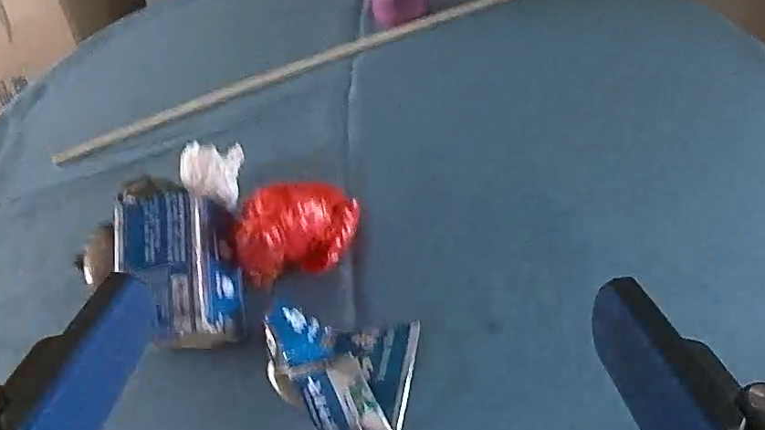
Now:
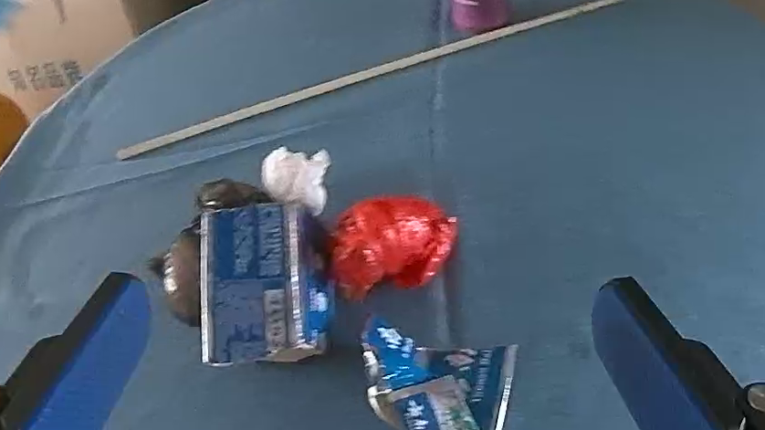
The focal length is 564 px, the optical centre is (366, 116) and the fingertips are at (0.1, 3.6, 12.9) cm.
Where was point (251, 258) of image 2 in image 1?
[159, 246]
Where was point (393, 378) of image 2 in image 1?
[290, 356]
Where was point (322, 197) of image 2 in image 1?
[235, 189]
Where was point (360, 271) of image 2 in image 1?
[261, 256]
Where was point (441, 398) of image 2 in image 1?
[341, 376]
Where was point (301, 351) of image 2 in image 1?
[209, 336]
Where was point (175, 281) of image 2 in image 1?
[93, 273]
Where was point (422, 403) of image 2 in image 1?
[320, 381]
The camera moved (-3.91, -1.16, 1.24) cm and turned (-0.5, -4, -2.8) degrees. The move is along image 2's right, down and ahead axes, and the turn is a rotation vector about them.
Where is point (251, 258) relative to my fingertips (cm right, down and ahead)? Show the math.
Same point in image 1: (159, 246)
Lens distortion: too large to triangulate
Depth ≈ 30.8 cm
Right of the camera ≈ -6.5 cm
Down from the camera ≈ 8.1 cm
From the fingertips = (right, down, depth) - fingertips = (-6.5, 8.1, 30.8) - (0.1, 3.6, 12.9) = (-6.6, 4.5, 17.9) cm
Between the fingers? no
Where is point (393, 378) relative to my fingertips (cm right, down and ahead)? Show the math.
Same point in image 1: (290, 356)
Lens distortion: too large to triangulate
Depth ≈ 26.4 cm
Right of the camera ≈ 1.4 cm
Down from the camera ≈ 13.3 cm
From the fingertips = (right, down, depth) - fingertips = (1.4, 13.3, 26.4) - (0.1, 3.6, 12.9) = (1.3, 9.7, 13.5) cm
Between the fingers? no
